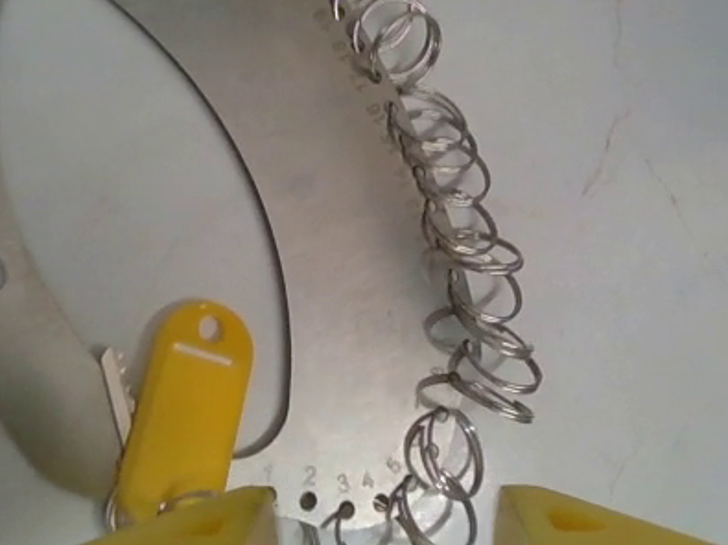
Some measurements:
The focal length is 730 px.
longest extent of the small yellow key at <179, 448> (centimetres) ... 4.3
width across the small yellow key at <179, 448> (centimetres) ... 2.2
